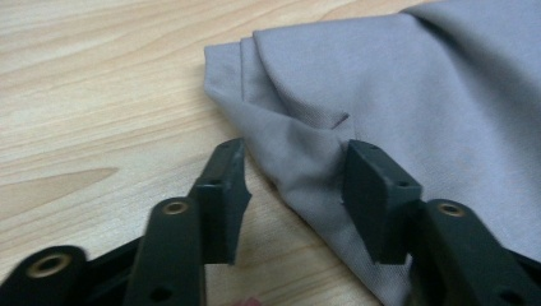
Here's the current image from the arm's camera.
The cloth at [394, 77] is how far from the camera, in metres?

0.127 metres.

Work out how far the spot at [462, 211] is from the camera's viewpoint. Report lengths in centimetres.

6.7 centimetres.

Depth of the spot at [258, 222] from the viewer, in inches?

4.5 inches.

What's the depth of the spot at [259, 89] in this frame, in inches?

4.8 inches.

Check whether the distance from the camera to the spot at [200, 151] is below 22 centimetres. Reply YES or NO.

YES.

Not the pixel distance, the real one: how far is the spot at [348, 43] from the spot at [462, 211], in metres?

0.093 metres.

